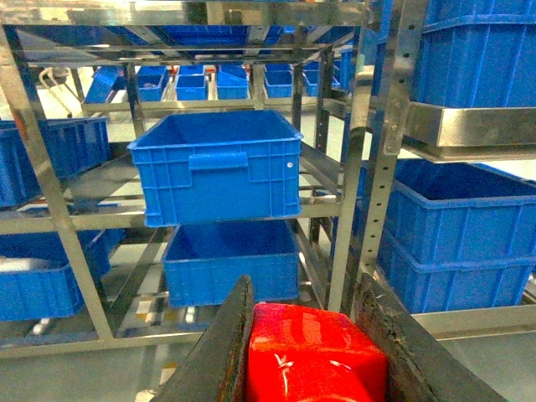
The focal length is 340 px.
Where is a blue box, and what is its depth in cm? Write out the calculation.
Location: (211, 167)
Opposite edges: (139, 172), (298, 160)
Apparent span = √((298 − 139)² + (172 − 160)²) = 159 px
Real span ≈ 30.0 cm
Distance = focal length × real span ÷ apparent span = 340 × 30.0 ÷ 159 = 64.2 cm
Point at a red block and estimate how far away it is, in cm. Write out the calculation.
Location: (310, 355)
Opposite edges: (249, 353), (382, 353)
Apparent span = 382 − 249 = 133 px
Real span ≈ 2.9 cm
Distance = focal length × real span ÷ apparent span = 340 × 2.9 ÷ 133 = 7.4 cm
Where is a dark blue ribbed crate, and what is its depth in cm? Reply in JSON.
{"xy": [430, 288], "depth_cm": 88.5}
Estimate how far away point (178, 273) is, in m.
1.018
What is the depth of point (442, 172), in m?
1.236
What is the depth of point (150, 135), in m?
0.719
